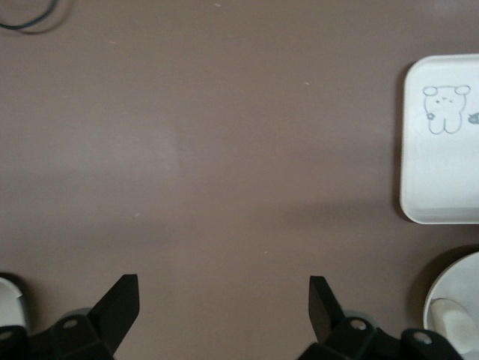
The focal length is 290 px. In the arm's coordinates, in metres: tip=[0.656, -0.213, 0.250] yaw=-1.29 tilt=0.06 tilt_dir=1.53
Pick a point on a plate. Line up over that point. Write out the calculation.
Plate: pixel (439, 164)
Going straight down, the gripper lands at: (244, 213)
Error right in the picture ~ 0.268 m
Error up in the picture ~ 0.068 m
Picture right, in the arm's axes = (cos(yaw), sin(yaw)) = (cos(-1.29), sin(-1.29)) = (0.277, -0.961)
Picture up, in the arm's axes = (-sin(yaw), cos(yaw)) = (0.961, 0.277)
Move = error right * picture right + error up * picture up = 0.268 * (0.277, -0.961) + 0.068 * (0.961, 0.277) = (0.140, -0.239) m
New position = tip + move = (0.656, -0.213) + (0.140, -0.239) = (0.796, -0.452) m
Distance to move = sqrt(0.140**2 + (-0.239)**2) = 0.277 m
Lined up to begin with (within 0.02 m)? 0.277 >= 0.02, so no
